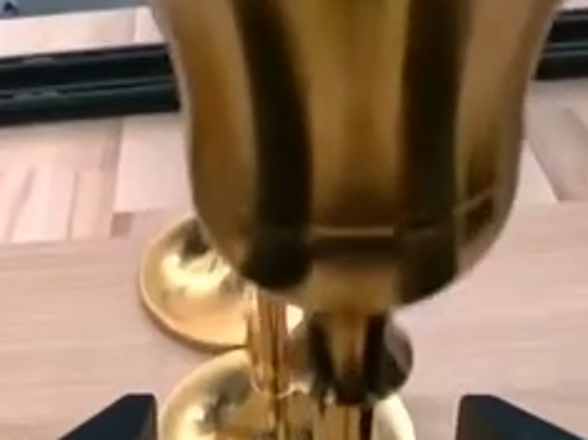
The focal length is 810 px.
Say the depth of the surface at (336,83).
Roughly 7.5 centimeters.
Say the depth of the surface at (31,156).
Roughly 57.1 centimeters.
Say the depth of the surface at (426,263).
Roughly 9.0 centimeters.
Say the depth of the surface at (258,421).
Roughly 18.8 centimeters.
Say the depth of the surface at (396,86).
Roughly 7.6 centimeters.
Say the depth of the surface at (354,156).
Roughly 8.0 centimeters.
